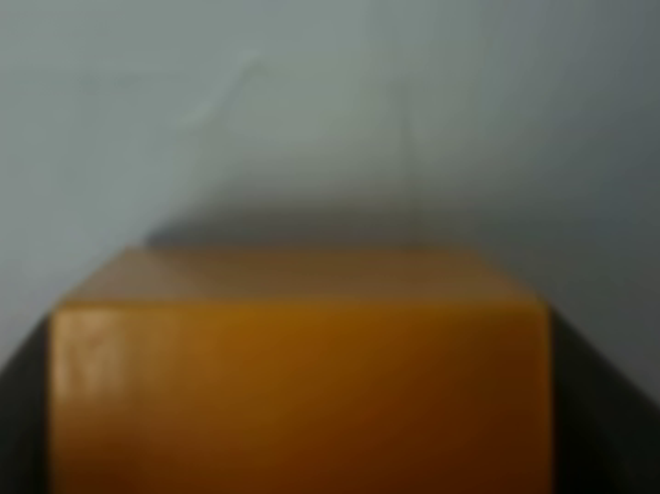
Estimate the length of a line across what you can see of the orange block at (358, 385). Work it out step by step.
Actual span ~ 4.3 cm
Edges: (50, 385), (550, 385)
Span in the image = 550 - 50 = 500 px
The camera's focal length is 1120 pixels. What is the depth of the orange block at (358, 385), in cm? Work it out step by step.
Distance = focal length * actual span / span in the image = 1120 * 4.3 / 500 = 9.6 cm
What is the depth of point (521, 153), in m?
0.13
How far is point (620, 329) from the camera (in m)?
0.13
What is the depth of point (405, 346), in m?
0.10
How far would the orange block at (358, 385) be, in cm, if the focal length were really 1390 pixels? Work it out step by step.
Distance = focal length * actual span / span in the image = 1390 * 4.3 / 500 = 12.0 cm
